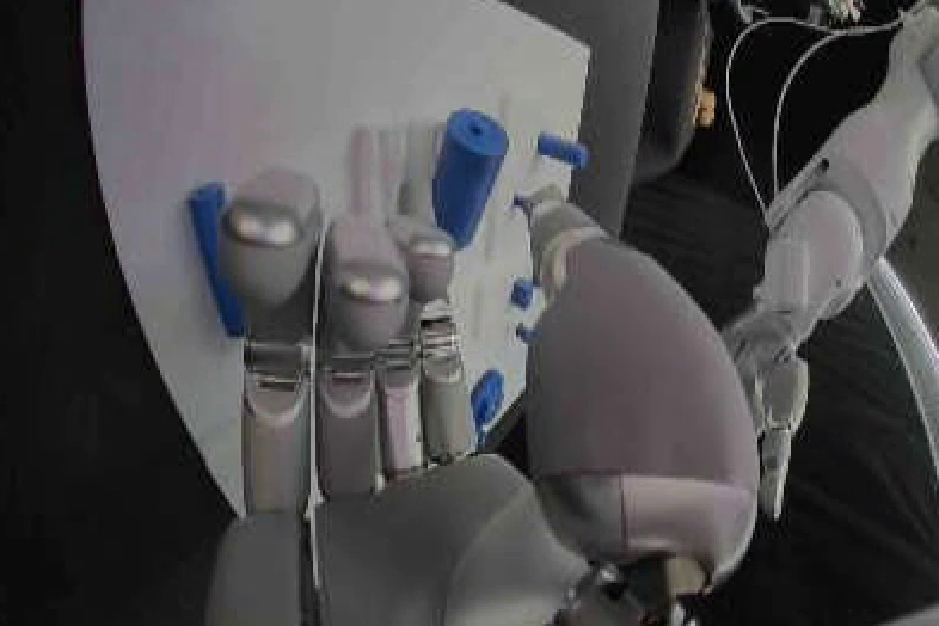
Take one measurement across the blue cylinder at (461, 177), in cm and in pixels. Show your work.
True size ≈ 3.1 cm
Edge pixels: (436, 169), (491, 187)
Size in pixels = √((491 − 436)² + (187 − 169)²) = 58 px
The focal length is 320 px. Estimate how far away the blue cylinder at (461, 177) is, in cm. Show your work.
Distance = focal length × true size ÷ size in pixels = 320 × 3.1 ÷ 58 = 17.1 cm
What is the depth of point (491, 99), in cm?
20.7
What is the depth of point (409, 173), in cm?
17.5
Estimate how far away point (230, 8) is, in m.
0.082
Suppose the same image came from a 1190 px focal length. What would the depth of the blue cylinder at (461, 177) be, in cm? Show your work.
Distance = focal length × true size ÷ size in pixels = 1190 × 3.1 ÷ 58 = 63.6 cm
